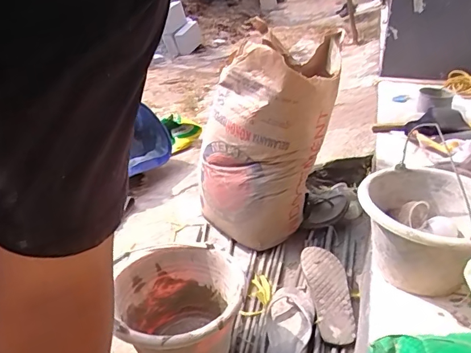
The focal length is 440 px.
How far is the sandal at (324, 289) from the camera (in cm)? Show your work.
Edges: (316, 246), (343, 345)
Real size: about 24.2 cm
Apparent size = sqrt((343 - 316)^2 + (345 - 246)^2) = 103 px
Depth = focal length * real size / apparent size = 440 * 24.2 / 103 = 103.4 cm
